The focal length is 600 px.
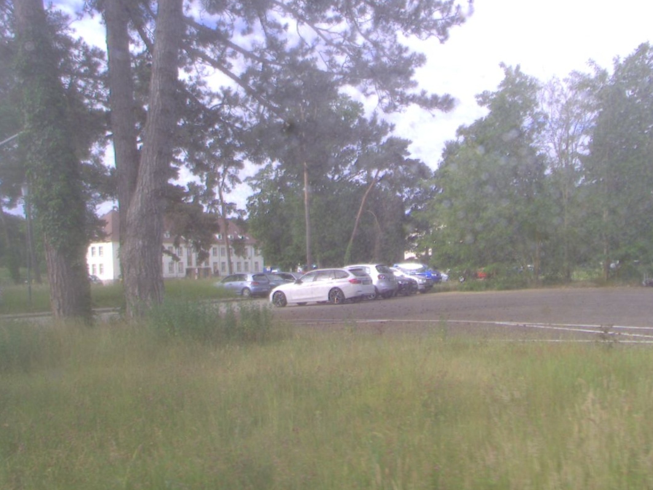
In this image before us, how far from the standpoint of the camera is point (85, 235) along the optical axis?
11.8 metres

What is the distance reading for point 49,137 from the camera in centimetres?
1152

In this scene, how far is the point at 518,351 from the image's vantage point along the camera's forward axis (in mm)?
6639

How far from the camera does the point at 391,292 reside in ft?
86.0

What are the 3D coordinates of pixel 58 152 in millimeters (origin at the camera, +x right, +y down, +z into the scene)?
(-4932, -1622, 11569)

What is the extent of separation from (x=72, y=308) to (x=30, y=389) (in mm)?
5441

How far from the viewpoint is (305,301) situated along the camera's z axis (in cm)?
2467

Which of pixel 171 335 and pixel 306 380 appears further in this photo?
pixel 171 335

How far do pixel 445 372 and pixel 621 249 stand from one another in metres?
22.6

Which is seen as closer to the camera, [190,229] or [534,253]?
[534,253]

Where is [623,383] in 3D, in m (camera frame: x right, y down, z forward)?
(2.42, 1.08, 4.72)

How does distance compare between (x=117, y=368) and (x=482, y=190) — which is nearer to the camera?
(x=117, y=368)

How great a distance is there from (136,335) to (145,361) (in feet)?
4.23

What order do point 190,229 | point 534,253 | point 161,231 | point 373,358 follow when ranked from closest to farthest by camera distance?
point 373,358
point 161,231
point 534,253
point 190,229

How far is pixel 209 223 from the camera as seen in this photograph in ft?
130

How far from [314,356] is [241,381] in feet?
4.61

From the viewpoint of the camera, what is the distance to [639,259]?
2614cm

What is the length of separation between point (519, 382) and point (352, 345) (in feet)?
12.0

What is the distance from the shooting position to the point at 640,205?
93.4 feet

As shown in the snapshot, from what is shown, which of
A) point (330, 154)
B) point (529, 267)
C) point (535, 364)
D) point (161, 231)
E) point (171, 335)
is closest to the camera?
point (535, 364)

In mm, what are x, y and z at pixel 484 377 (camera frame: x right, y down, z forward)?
(1506, 1210, 5586)

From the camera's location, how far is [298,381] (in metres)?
6.00

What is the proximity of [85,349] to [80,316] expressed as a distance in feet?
12.6
